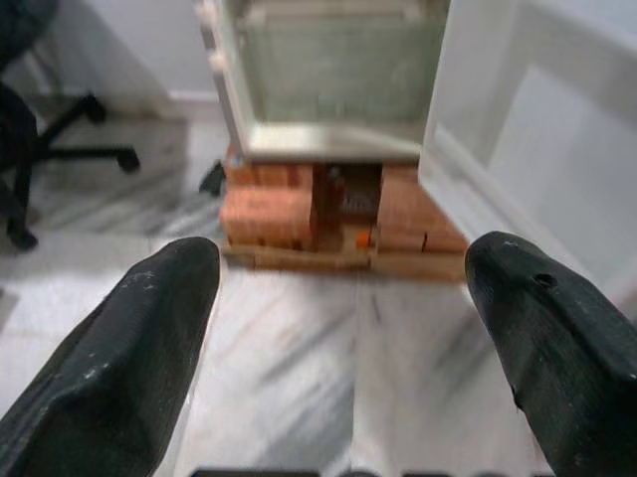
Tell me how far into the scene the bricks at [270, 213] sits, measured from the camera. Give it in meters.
0.894 m
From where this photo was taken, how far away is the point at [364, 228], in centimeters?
99.8 cm
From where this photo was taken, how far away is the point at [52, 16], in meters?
0.918 m
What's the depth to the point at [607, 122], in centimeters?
39.2 cm
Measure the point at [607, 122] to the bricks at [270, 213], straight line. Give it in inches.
25.1 in
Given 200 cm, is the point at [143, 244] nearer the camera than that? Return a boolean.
true
